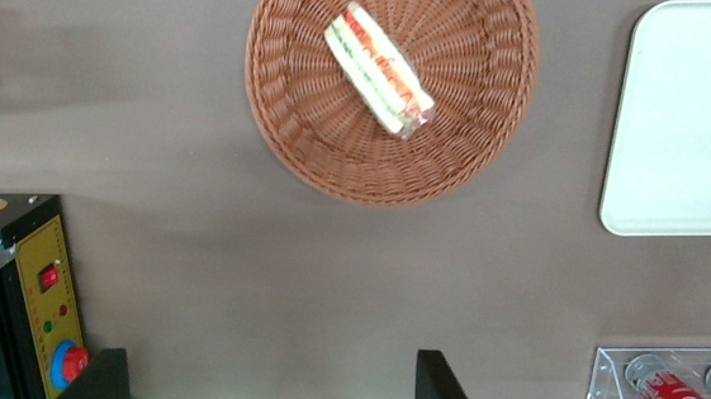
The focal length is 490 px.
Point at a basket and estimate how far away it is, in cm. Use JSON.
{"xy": [298, 124], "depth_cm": 55.3}
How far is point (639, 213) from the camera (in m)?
0.593
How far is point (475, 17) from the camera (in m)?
0.516
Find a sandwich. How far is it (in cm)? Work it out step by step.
Pixel: (379, 71)
Endpoints: (355, 87), (400, 54)
Size in the image = √((400 - 355)² + (87 - 54)²) = 56 px
Physical size ≈ 5.1 cm
Distance from the camera = focal length · physical size / size in the image = 490 · 5.1 / 56 = 44.6 cm
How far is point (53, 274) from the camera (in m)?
0.579
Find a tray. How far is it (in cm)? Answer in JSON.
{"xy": [664, 118], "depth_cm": 55.5}
